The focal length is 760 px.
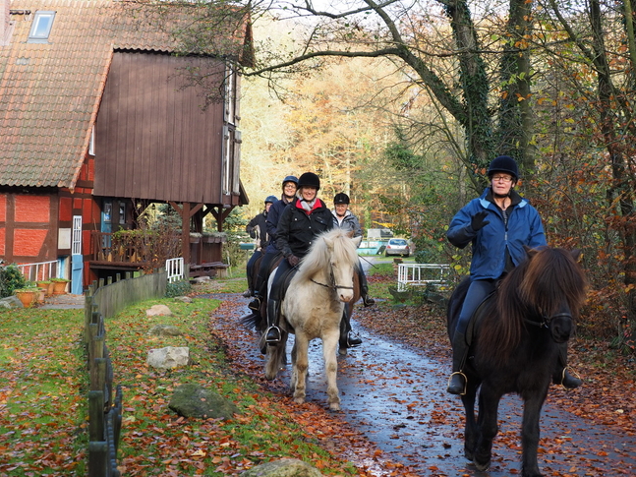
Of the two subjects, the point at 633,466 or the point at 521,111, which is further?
the point at 521,111

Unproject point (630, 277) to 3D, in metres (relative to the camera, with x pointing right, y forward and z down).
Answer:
(4.84, 11.73, 0.61)

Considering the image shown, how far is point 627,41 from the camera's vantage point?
36.1 feet

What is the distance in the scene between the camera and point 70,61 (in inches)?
1101

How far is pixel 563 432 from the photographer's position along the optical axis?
8.13m

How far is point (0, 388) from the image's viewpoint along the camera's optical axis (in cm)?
896

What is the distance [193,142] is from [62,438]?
22646 millimetres

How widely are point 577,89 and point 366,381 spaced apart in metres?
5.49

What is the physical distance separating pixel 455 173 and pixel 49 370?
1115 cm

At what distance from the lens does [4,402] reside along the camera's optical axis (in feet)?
27.2

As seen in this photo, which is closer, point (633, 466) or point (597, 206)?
point (633, 466)

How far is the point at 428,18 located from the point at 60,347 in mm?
9585

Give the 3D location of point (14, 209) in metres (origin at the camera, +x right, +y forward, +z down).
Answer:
(-10.13, 25.30, -0.95)

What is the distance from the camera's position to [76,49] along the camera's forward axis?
28286 mm

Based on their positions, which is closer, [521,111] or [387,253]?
[521,111]

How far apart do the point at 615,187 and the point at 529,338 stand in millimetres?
6390

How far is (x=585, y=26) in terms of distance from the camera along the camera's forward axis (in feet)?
40.0

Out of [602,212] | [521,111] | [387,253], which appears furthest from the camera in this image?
[387,253]

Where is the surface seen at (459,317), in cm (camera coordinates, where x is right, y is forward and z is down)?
(126, 677, 70)

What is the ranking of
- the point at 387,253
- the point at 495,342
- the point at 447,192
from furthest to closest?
the point at 387,253 > the point at 447,192 > the point at 495,342

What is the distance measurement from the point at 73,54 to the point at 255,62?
1294cm

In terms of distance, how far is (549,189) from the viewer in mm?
13073

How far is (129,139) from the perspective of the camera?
94.0ft
